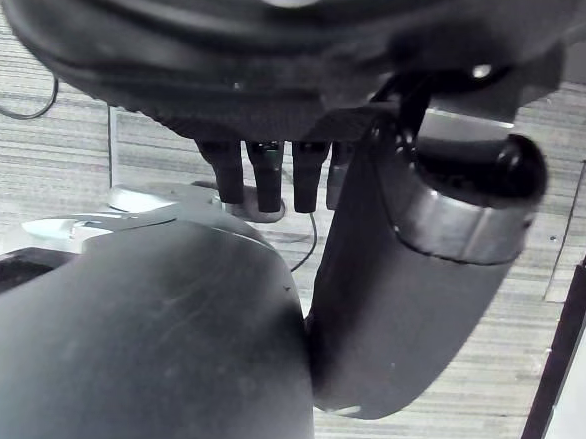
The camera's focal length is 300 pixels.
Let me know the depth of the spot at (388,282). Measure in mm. 58 mm
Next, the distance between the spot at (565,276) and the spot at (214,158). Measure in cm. 93.4 cm
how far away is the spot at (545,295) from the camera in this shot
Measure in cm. 71.7 cm
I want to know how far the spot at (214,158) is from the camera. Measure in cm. 12.5 cm
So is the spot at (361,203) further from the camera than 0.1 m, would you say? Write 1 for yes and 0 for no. 0
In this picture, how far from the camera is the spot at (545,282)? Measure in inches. 27.9 in
